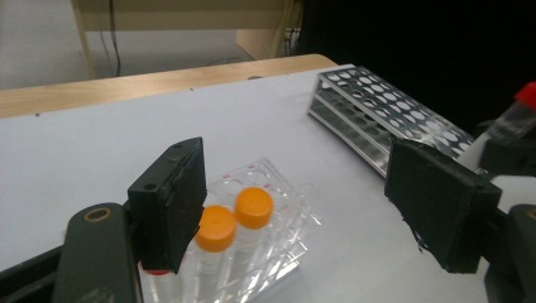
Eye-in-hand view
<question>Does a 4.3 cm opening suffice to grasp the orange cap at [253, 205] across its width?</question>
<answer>yes</answer>
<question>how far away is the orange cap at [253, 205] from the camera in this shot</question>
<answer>roughly 14.5 cm</answer>
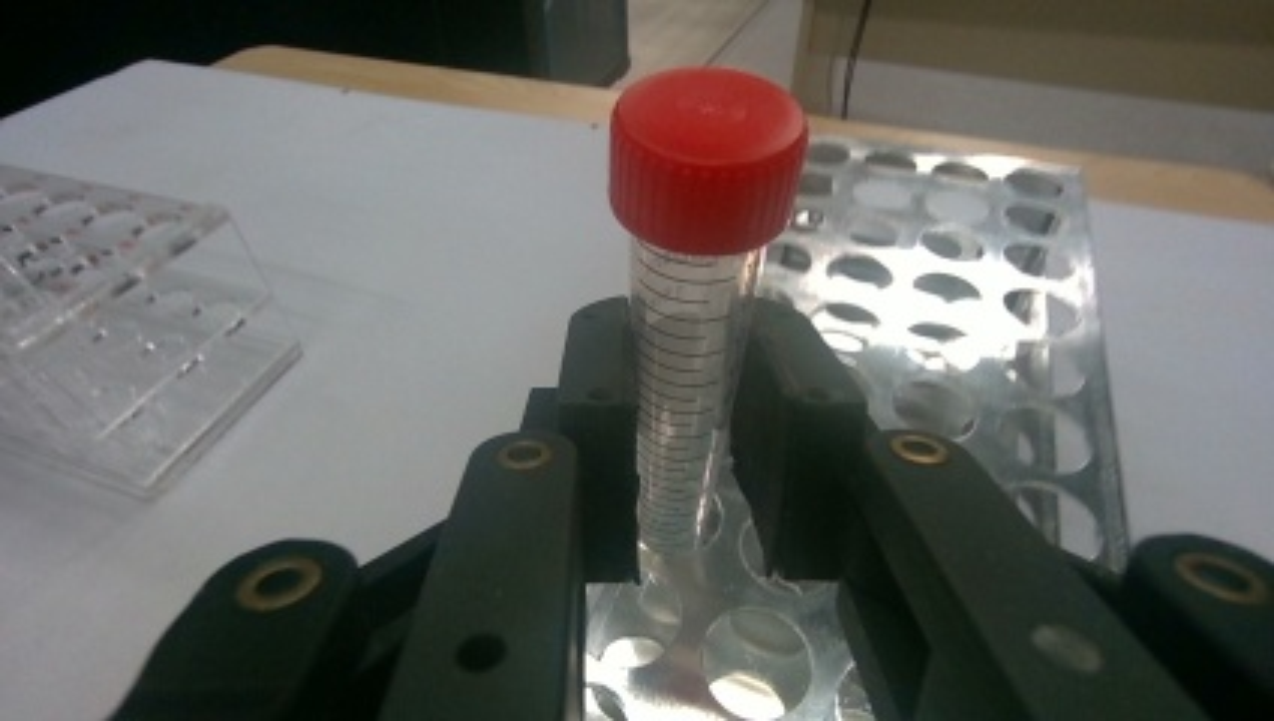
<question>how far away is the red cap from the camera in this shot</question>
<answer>roughly 6.0 cm</answer>
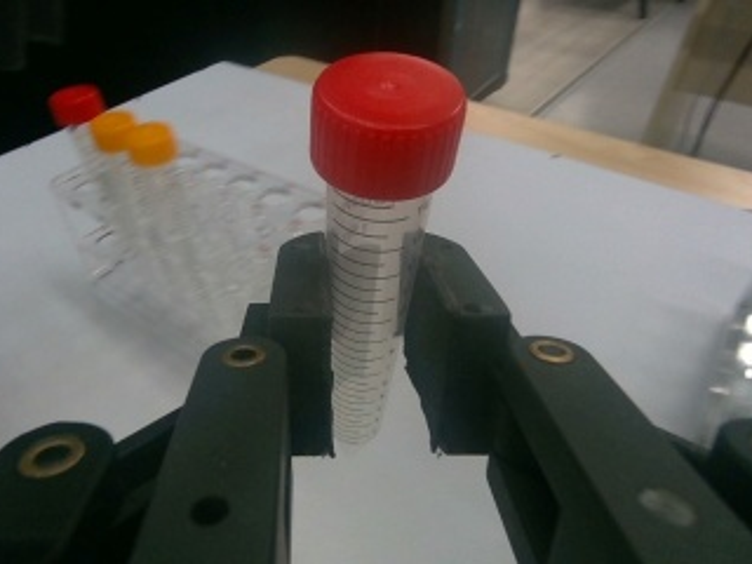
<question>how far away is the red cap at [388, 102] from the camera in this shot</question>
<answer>roughly 6.1 cm</answer>
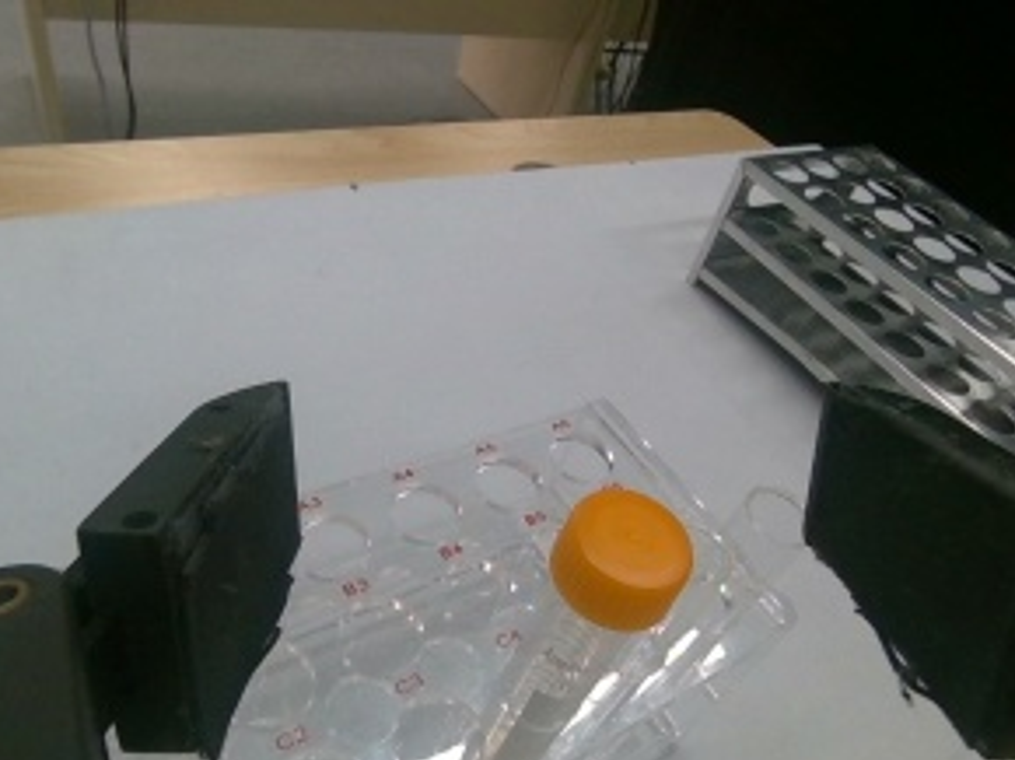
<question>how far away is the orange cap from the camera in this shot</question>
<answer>roughly 11.7 cm</answer>
